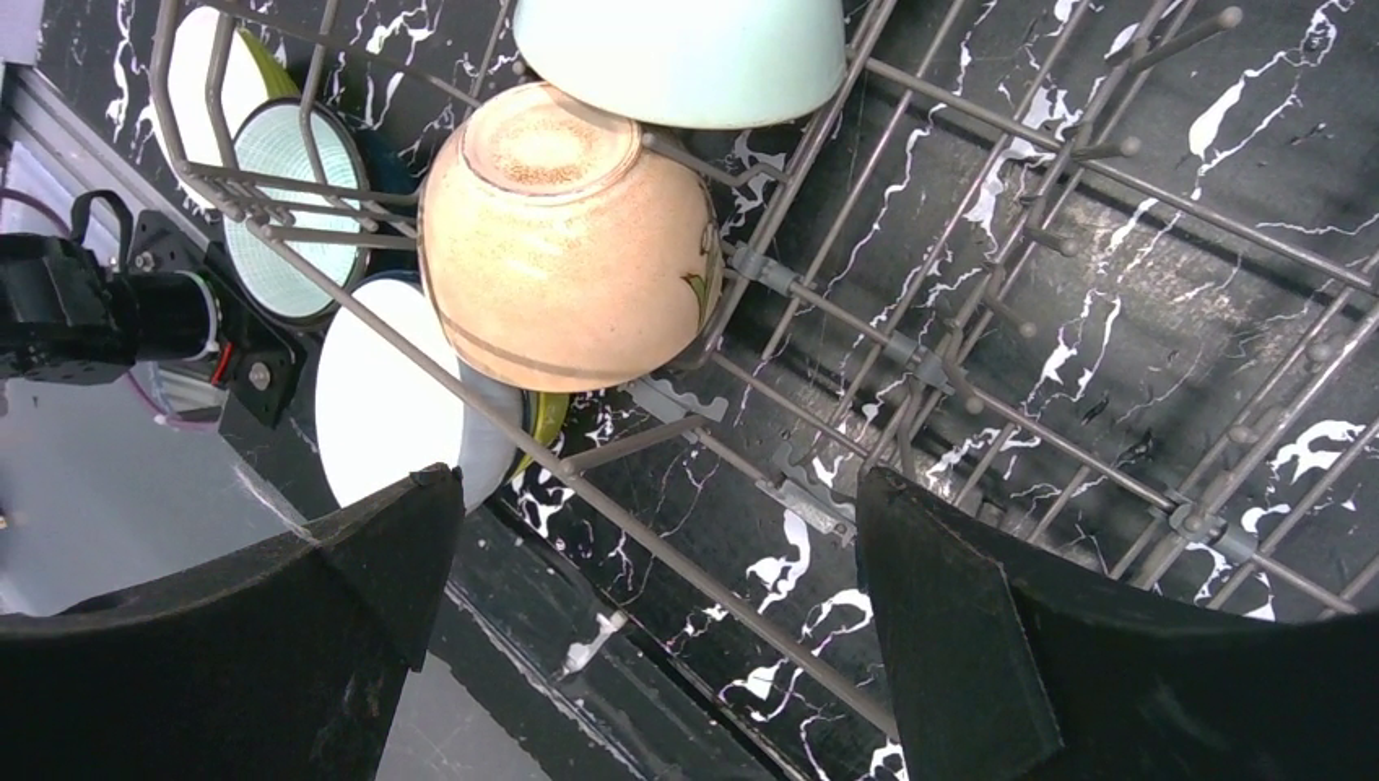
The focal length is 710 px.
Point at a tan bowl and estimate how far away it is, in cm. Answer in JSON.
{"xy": [571, 256], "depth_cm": 21.8}
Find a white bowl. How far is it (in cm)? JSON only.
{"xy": [682, 64], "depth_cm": 21.2}
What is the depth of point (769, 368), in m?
0.343
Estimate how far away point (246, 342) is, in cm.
50.3
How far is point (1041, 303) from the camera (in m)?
0.288
